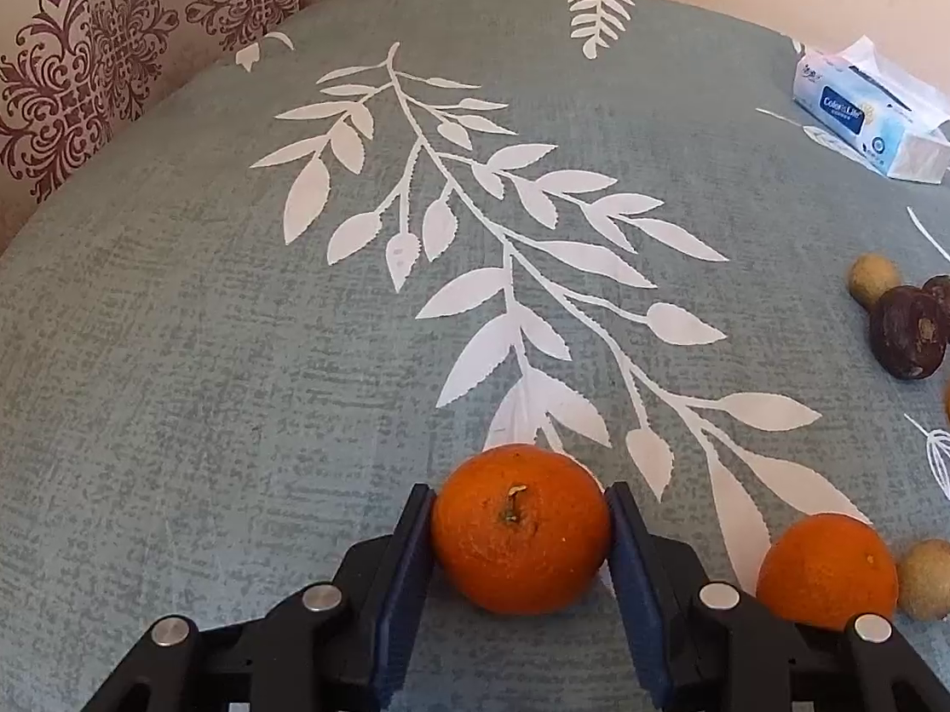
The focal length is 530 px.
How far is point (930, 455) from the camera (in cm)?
15.6
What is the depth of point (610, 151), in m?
0.250
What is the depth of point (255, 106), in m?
0.235
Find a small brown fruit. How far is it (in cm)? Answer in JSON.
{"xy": [935, 568], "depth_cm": 10.8}
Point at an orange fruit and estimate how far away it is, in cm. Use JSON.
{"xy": [518, 518], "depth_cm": 9.8}
